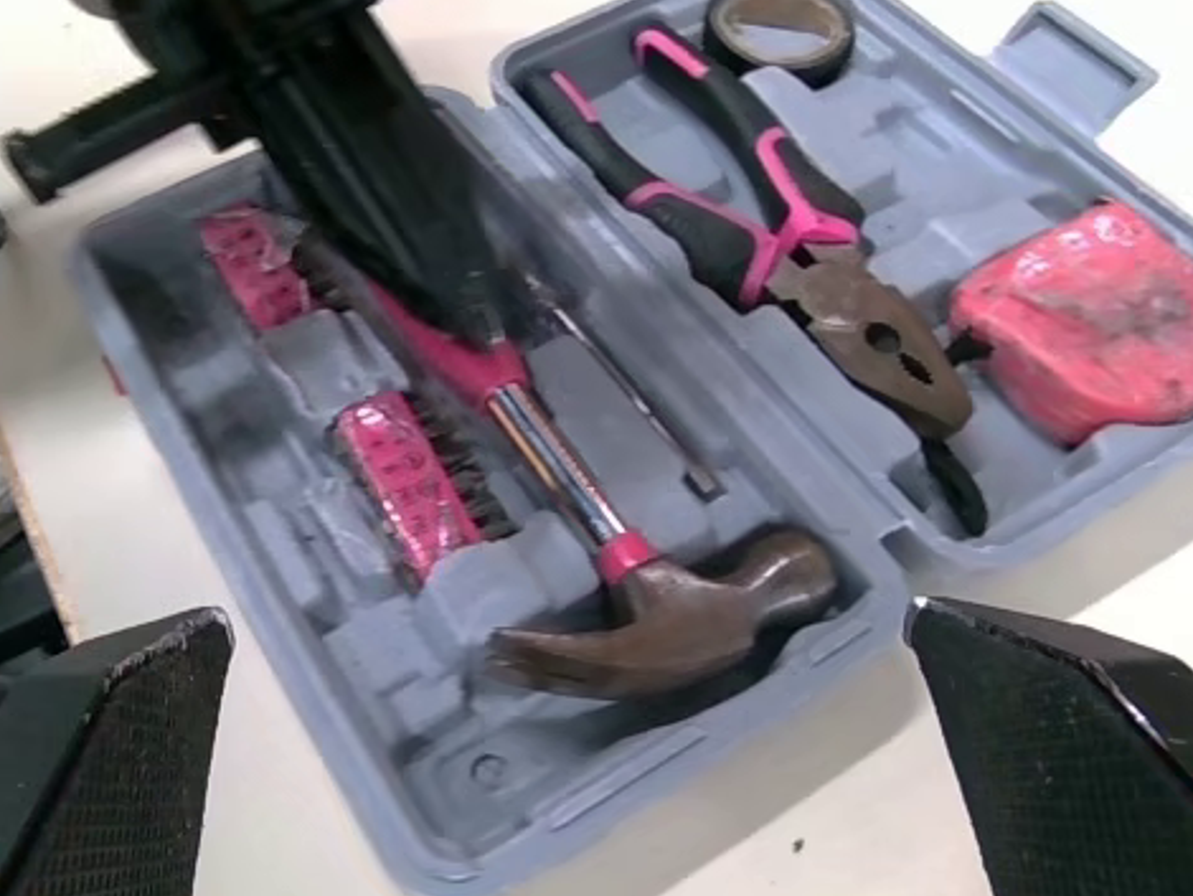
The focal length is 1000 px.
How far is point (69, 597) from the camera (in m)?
0.238
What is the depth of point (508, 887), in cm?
17.9
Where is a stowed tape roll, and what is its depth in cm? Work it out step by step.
Position in the image: (780, 24)
Endpoints: (706, 17), (851, 42)
Size in pixels = sqrt((851 - 706)^2 + (42 - 17)^2) = 147 px
True size: about 4.3 cm
Distance from the camera = focal length * true size / size in pixels = 1000 * 4.3 / 147 = 29.3 cm
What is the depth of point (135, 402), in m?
0.239
